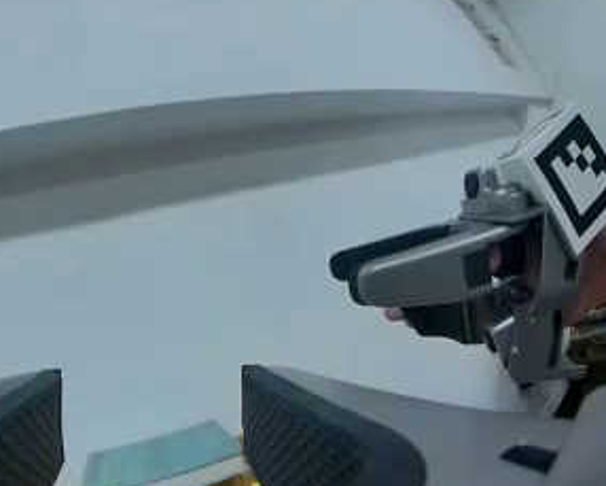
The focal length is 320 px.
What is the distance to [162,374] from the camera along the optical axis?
570 millimetres

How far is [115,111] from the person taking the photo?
1.589 ft

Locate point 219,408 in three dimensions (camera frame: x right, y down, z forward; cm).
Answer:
(-14.8, 34.4, 61.8)

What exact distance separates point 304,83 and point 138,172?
45.9 centimetres

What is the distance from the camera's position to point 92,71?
18.55 inches

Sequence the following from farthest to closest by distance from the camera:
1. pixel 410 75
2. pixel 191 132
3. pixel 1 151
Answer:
pixel 410 75 → pixel 191 132 → pixel 1 151

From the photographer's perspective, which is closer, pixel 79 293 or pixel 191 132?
pixel 79 293

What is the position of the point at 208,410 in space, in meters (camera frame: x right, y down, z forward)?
(-0.166, 0.346, 0.605)

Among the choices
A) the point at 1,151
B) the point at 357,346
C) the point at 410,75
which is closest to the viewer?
the point at 1,151

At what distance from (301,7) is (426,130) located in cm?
69.3

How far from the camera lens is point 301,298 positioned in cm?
78.5

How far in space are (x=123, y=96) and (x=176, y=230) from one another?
30.7 centimetres

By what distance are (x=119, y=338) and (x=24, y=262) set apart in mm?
252

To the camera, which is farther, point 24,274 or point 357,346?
point 357,346

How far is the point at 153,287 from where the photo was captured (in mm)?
599

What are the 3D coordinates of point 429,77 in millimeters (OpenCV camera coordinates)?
(486, -561, 1126)

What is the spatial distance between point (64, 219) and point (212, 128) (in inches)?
16.38

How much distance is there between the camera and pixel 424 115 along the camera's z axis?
1340mm

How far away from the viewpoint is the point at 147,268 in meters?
0.600

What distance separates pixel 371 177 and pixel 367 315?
41.4 cm

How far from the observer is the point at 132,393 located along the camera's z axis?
52.9 centimetres

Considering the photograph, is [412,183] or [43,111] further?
[412,183]

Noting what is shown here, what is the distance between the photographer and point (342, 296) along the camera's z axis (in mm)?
853
